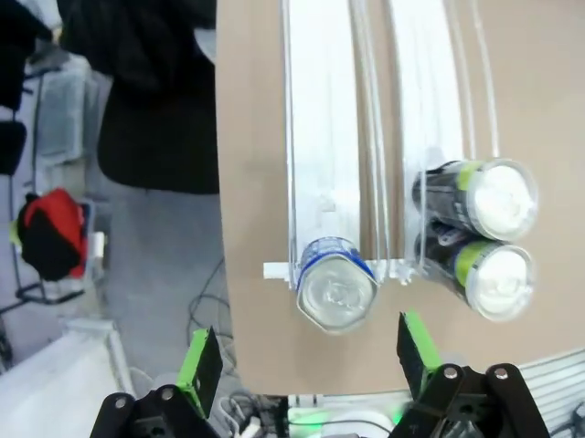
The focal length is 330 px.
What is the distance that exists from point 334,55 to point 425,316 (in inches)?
12.06

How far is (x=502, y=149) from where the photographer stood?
323 mm

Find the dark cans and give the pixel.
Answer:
(474,238)

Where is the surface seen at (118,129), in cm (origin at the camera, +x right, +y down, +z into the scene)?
(-51.1, -27.8, 85.3)

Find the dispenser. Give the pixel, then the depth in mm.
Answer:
(320,138), 328 mm

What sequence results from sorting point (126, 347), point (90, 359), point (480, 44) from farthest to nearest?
point (126, 347)
point (90, 359)
point (480, 44)

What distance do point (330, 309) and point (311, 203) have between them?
15.1cm

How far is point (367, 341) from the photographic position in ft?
1.18

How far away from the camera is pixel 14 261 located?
1.25 metres

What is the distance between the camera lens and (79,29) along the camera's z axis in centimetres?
56.6

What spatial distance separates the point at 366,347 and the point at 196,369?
29.5cm

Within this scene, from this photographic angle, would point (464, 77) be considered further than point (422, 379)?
Yes

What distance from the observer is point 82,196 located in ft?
4.29

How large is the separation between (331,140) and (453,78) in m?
0.16

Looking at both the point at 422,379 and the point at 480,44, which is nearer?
the point at 422,379

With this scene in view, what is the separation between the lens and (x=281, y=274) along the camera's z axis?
350mm

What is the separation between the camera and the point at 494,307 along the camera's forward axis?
7.74 inches

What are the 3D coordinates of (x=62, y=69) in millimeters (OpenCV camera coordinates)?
(-1054, -707, 1141)

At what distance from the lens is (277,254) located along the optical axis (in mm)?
351
